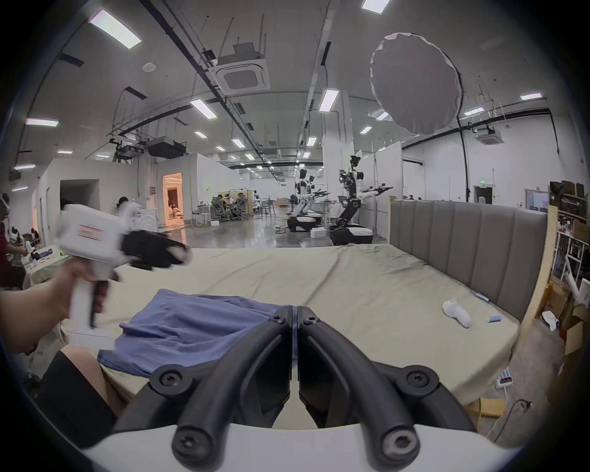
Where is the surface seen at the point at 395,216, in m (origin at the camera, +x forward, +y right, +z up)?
(1.167, 0.755, 0.152)

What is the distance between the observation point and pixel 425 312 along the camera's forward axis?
0.427 metres

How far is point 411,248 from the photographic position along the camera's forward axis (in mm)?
971

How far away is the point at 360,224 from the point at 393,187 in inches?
71.04

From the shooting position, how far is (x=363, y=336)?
0.387 metres

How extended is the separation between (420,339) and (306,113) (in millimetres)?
7563

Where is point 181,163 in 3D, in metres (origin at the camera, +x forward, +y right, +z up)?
(6.145, -4.952, 3.150)

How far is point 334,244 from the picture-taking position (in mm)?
2837

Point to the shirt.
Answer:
(192, 322)

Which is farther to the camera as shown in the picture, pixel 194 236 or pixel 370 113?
pixel 370 113

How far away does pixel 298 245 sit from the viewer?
318.4 cm

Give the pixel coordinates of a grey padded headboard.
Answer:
(463, 242)

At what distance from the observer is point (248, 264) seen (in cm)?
94.8

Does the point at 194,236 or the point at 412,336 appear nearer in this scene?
the point at 412,336

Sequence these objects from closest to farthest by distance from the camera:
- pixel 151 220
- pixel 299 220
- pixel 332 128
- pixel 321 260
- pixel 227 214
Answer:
pixel 321 260 < pixel 151 220 < pixel 299 220 < pixel 332 128 < pixel 227 214

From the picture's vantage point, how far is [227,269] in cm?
87.4

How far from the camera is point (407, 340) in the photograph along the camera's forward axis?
34.0cm

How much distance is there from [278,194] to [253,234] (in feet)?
13.388

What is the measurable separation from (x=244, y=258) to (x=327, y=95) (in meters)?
4.417
